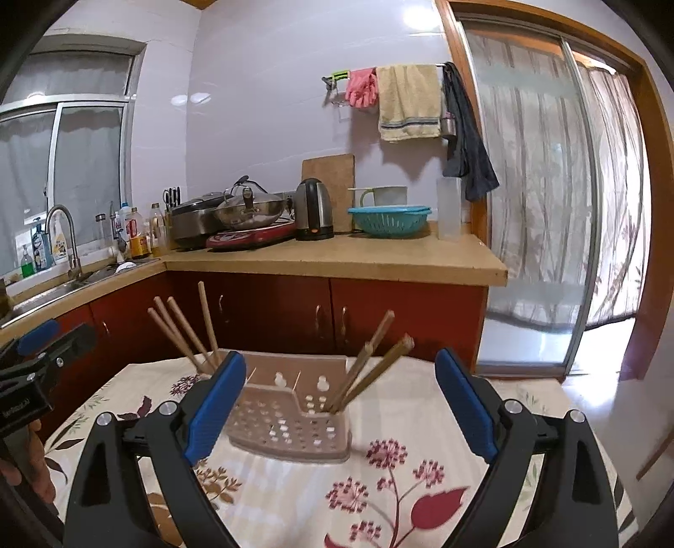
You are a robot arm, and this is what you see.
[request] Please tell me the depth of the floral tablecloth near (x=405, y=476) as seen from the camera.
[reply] 25.3 centimeters
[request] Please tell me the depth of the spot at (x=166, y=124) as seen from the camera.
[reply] 116.4 centimeters
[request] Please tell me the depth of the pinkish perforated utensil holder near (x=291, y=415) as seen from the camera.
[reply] 25.8 centimeters
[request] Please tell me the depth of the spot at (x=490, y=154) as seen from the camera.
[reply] 97.8 centimeters
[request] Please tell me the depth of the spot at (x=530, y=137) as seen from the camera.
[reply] 85.9 centimeters
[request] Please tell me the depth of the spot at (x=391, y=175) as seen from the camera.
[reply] 100.2 centimeters
